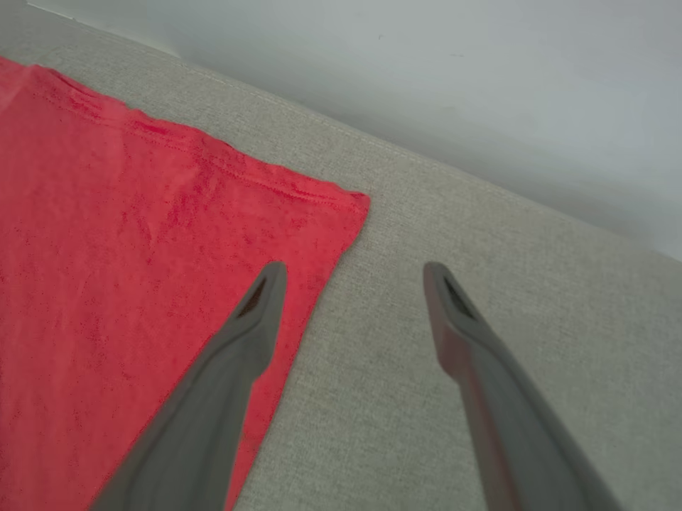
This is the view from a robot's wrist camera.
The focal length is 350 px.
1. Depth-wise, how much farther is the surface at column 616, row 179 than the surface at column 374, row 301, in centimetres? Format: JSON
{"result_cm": 12.7}
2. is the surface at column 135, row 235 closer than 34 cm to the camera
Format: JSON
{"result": true}
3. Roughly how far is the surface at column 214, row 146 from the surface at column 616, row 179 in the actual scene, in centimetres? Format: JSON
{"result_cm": 38.3}
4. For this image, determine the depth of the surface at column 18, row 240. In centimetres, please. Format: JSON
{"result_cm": 20.4}
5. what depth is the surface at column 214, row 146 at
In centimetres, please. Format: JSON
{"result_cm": 23.7}
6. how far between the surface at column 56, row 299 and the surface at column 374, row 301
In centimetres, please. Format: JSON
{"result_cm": 18.3}
